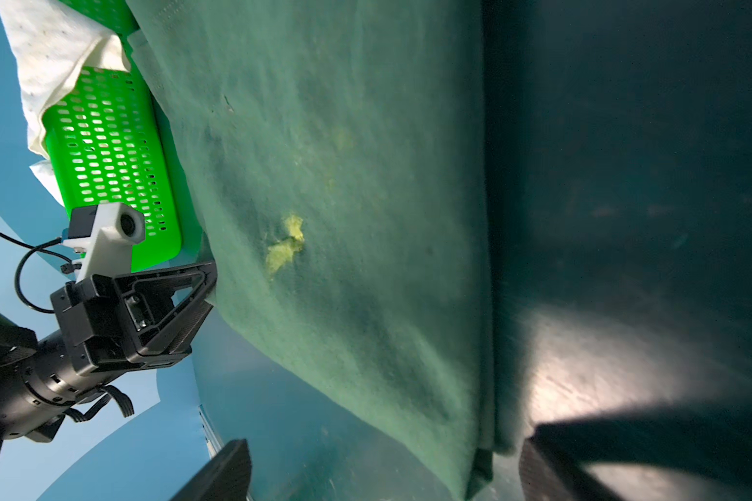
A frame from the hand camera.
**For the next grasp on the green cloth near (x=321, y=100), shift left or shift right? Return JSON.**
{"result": "left"}

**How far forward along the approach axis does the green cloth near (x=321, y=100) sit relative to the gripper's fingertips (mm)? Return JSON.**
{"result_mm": 56}

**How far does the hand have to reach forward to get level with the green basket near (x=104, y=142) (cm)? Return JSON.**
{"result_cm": 30.3}

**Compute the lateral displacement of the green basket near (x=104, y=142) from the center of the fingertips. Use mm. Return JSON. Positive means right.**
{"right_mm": -284}

